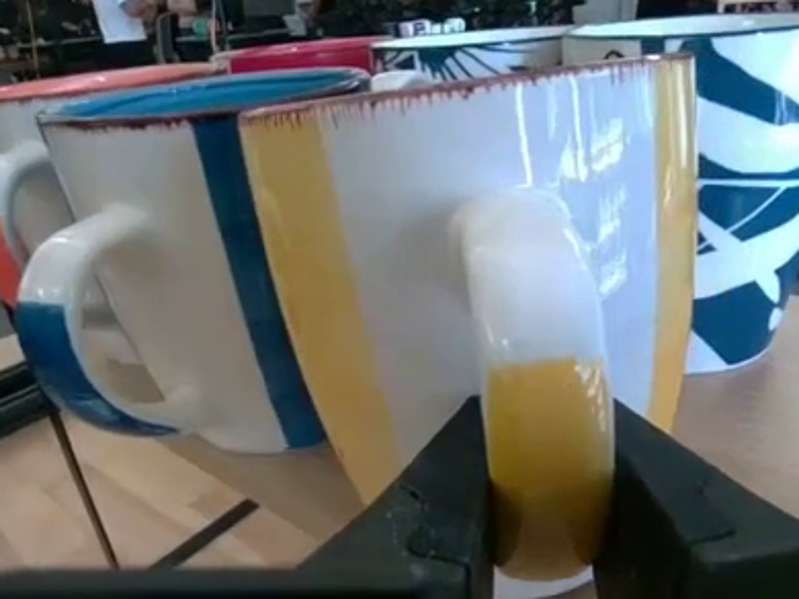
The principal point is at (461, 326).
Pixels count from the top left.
Query: Along the camera axes (x right, y down, z forward), how far is the white handle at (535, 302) from the camera in each direction? Give signed values in cm.
Result: (0.9, -0.2, 7.7)
